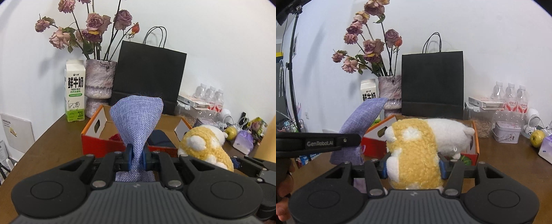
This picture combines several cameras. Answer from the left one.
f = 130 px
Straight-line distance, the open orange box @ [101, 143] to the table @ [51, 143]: 18.1 cm.
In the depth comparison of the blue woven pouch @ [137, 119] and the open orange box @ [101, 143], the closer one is the blue woven pouch.
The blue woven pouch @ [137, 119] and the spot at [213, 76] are 60.9 cm apart.
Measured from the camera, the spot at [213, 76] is 56.4 cm away.
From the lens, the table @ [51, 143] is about 31.7 cm away.
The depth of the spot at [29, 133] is 64.6 cm.
